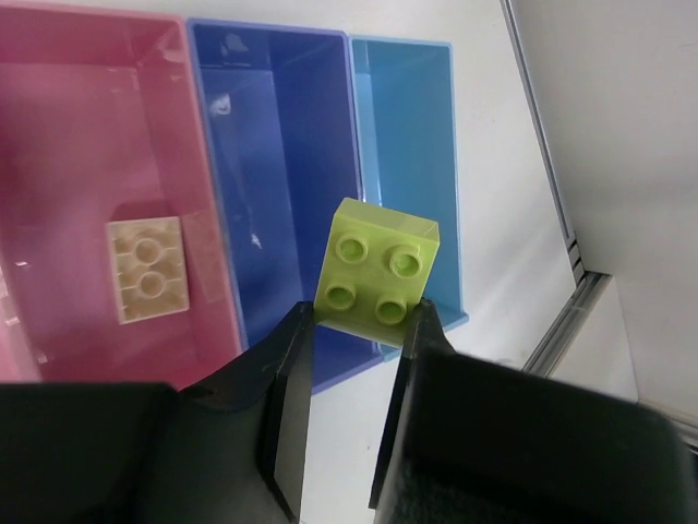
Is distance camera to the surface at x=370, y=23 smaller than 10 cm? No.
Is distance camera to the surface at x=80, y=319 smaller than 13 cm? No.
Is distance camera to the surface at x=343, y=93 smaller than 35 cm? Yes.
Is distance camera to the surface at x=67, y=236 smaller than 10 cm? No.
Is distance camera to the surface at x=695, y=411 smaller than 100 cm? Yes.
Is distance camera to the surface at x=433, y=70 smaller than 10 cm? No.
